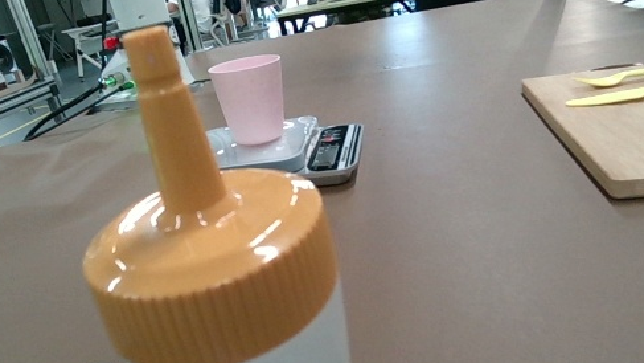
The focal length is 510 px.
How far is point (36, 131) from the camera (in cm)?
104.0
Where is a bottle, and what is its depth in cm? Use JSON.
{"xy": [213, 276], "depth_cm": 8.8}
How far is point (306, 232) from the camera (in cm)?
9.6
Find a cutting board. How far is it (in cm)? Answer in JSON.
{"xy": [642, 149], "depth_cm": 42.3}
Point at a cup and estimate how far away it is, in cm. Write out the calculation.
Position in the image: (249, 82)
Edge pixels: (221, 107), (282, 94)
Size in pixels = √((282 − 221)² + (107 − 94)²) = 62 px
True size ≈ 6.5 cm
Distance = focal length × true size ÷ size in pixels = 510 × 6.5 ÷ 62 = 53.5 cm
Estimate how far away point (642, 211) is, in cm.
36.8
